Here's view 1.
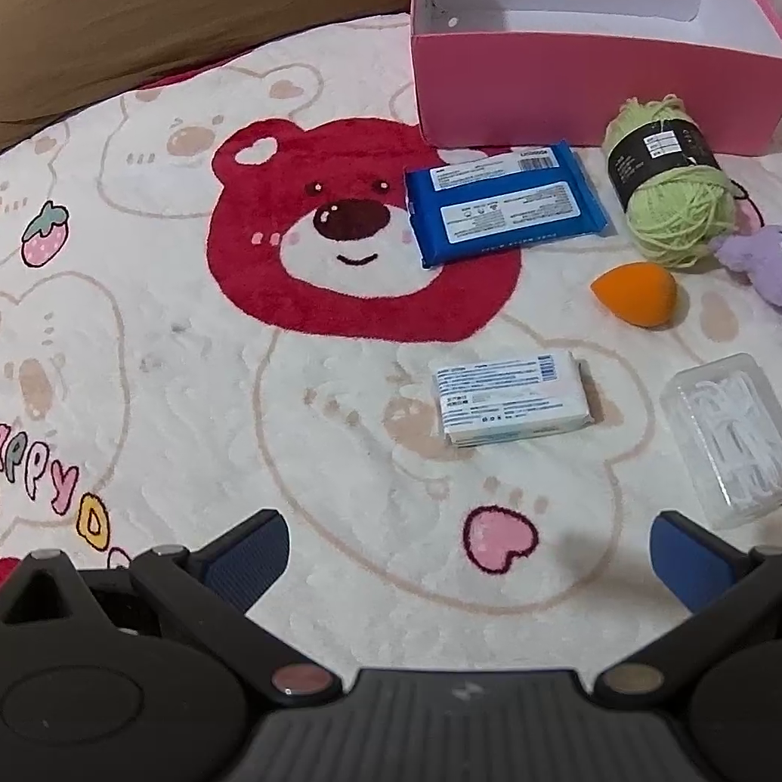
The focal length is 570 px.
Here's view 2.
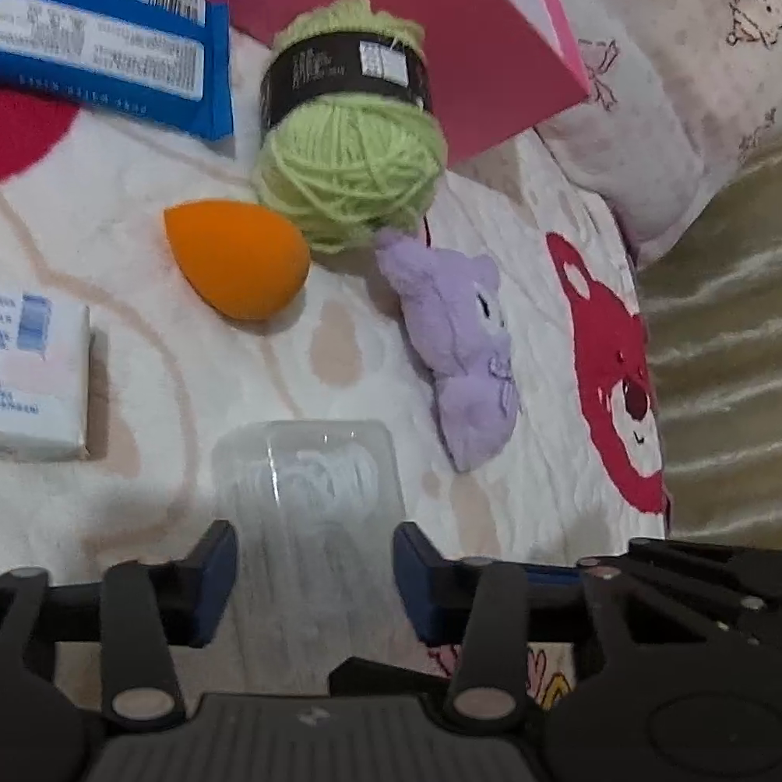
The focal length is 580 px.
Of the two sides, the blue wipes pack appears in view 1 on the right.
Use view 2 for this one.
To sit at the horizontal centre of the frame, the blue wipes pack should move right.
